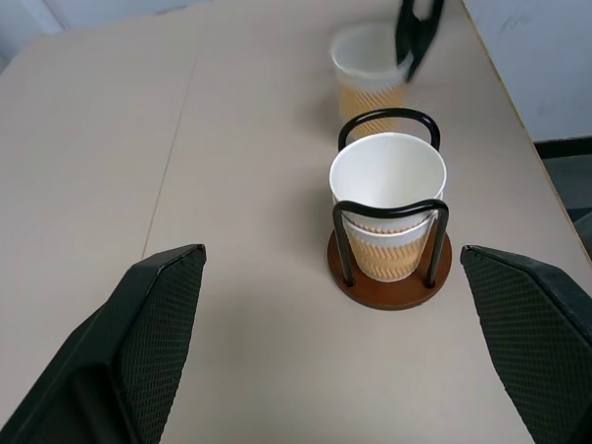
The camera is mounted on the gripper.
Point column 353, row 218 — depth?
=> roughly 240 mm
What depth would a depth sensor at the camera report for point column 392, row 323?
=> roughly 304 mm
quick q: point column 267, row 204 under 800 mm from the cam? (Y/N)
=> Y
